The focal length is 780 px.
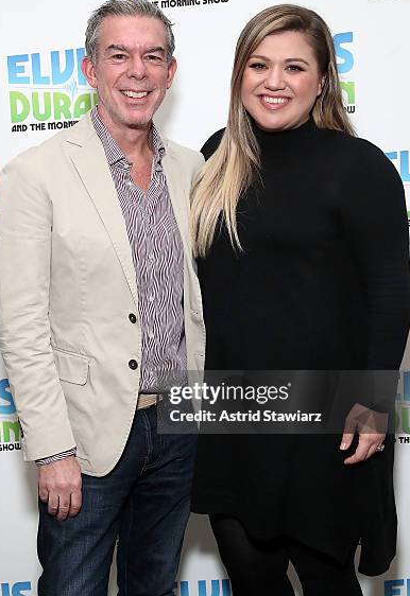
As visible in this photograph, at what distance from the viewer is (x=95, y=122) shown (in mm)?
1693

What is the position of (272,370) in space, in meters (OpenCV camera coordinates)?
(0.14, 0.15, 1.64)

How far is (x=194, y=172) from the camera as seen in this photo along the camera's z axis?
6.02 feet

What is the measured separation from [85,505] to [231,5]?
53.7 inches

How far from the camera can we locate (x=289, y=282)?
5.25 ft

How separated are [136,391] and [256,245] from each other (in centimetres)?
39

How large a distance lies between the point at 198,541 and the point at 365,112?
137cm

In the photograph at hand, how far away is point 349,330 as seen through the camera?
1.63 m

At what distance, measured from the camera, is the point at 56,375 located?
1579mm

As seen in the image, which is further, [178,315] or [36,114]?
[36,114]

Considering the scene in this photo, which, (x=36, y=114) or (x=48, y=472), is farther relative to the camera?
(x=36, y=114)

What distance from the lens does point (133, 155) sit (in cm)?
170

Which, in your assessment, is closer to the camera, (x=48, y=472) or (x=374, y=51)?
(x=48, y=472)

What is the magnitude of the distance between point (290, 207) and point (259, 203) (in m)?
0.07

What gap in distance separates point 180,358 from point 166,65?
64cm

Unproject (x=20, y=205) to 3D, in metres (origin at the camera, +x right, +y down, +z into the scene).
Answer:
(-0.36, -0.18, 1.53)

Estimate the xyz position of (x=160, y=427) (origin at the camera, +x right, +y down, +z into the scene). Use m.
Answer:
(-0.10, 0.29, 1.72)

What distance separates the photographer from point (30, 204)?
153 centimetres

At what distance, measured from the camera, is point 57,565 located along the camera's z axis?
1657 millimetres

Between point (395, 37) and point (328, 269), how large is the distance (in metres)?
0.89

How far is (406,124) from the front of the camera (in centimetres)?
217
